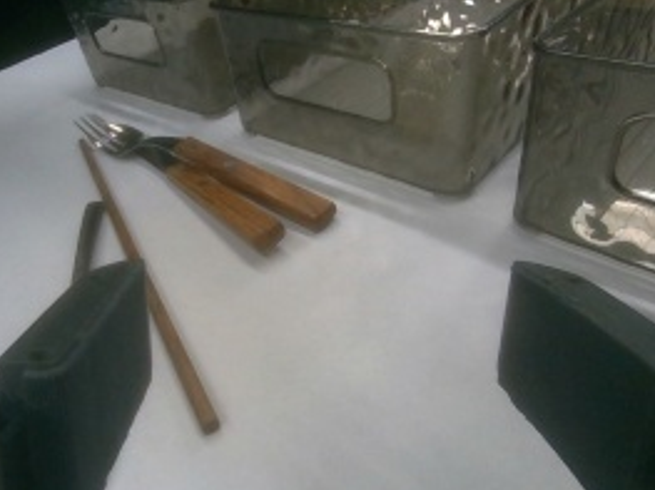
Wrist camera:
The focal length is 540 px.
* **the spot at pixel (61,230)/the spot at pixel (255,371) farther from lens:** spot at pixel (61,230)
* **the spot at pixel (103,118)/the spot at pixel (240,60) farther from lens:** spot at pixel (103,118)
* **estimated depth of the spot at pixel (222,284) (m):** 0.23
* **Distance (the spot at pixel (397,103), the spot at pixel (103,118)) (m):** 0.24
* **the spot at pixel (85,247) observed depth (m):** 0.26
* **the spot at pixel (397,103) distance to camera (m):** 0.24
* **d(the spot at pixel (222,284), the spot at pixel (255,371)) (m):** 0.05
